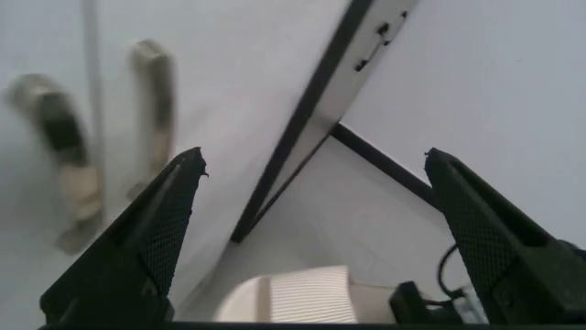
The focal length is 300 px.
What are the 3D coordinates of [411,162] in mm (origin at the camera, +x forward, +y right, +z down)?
(1414, 586, -24)

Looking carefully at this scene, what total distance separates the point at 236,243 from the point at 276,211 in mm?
210

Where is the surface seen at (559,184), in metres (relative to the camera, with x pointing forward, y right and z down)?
(1.184, 1.102, 0.070)

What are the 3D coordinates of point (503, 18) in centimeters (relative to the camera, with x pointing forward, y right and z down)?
(100.7, 73.9, -51.0)

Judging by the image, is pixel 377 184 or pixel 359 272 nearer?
pixel 359 272

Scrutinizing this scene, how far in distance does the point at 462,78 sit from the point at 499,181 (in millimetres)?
487

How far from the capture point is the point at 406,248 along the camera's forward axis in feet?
4.16

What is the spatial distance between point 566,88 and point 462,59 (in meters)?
0.35

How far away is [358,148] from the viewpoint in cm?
149.4

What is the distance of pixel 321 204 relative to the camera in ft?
3.94

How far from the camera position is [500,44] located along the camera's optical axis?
104.6cm

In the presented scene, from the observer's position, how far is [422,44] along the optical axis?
1.16 metres

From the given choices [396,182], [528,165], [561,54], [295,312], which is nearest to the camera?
[295,312]

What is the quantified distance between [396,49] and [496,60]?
0.36 meters

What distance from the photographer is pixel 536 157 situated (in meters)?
1.17

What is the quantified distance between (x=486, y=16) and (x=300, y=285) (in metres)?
1.19

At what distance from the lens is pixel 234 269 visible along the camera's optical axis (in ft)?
2.87

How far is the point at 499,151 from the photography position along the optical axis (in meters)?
1.22

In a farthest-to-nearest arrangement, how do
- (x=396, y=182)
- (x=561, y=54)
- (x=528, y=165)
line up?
1. (x=396, y=182)
2. (x=528, y=165)
3. (x=561, y=54)

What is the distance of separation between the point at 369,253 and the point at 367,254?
12 millimetres

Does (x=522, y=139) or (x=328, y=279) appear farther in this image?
(x=522, y=139)

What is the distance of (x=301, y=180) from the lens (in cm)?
123.9
